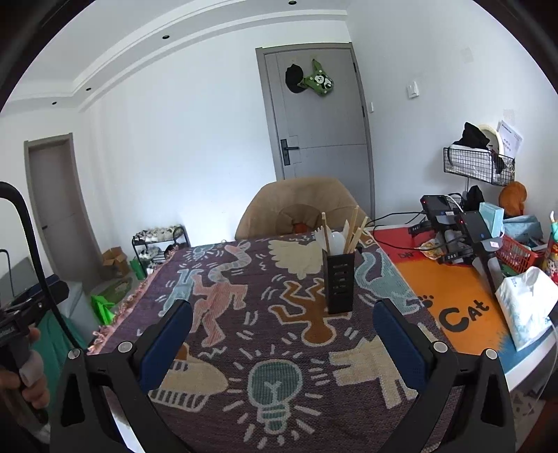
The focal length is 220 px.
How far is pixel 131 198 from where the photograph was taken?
195.3 centimetres

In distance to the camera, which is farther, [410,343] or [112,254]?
[112,254]

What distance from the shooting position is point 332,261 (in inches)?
13.06

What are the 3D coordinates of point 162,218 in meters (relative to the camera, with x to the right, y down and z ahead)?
(-1.283, -0.229, 2.045)

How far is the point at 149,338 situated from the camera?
71 millimetres

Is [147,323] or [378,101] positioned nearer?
[147,323]

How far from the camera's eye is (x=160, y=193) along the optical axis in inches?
76.01

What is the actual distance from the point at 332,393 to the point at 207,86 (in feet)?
7.147

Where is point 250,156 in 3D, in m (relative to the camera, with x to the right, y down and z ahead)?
(-0.283, -0.730, 1.780)

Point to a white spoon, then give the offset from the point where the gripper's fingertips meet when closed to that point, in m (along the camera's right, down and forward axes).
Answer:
(336, 241), offset (0.082, -0.034, 0.195)

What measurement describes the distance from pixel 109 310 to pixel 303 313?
1.748 metres

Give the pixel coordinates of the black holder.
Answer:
(339, 283)

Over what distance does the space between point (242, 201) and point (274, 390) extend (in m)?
1.831

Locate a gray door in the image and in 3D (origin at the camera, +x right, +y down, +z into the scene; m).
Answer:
[322,115], at (0.345, -1.071, 1.600)

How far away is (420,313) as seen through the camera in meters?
0.312

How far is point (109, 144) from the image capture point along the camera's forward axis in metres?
1.673

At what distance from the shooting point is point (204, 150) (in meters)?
1.758

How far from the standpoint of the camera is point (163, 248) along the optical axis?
202.5 cm

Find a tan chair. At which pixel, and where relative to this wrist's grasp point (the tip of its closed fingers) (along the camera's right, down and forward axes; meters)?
[303, 204], offset (0.088, -0.188, 0.769)

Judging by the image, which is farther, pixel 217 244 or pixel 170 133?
pixel 170 133

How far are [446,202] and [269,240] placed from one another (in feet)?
1.937
